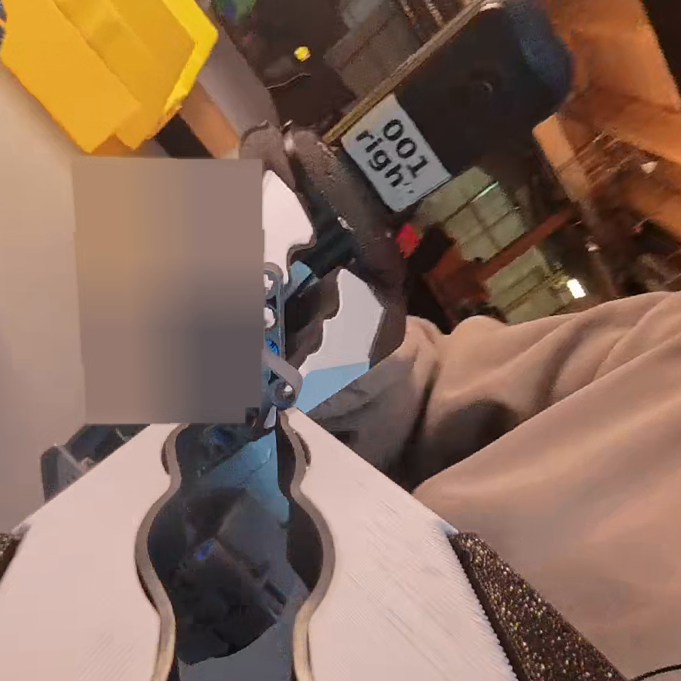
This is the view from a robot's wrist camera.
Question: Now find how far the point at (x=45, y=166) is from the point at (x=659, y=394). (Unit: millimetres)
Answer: 358mm

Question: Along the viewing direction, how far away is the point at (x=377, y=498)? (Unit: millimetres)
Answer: 102mm

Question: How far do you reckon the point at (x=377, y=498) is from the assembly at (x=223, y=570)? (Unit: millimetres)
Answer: 46mm

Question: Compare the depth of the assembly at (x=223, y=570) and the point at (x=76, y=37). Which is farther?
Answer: the point at (x=76, y=37)

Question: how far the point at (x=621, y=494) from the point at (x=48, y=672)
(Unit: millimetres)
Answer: 291mm

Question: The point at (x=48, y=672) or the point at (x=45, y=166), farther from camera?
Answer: the point at (x=45, y=166)

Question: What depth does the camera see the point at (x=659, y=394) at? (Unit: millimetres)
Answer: 341mm

